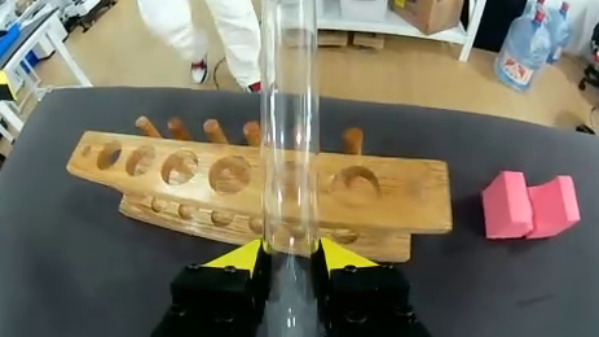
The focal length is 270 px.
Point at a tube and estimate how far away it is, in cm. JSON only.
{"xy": [287, 29], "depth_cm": 10.2}
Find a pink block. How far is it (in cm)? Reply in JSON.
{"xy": [506, 206], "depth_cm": 15.1}
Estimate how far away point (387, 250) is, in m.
0.17
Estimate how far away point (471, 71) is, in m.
1.29
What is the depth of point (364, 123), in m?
0.24
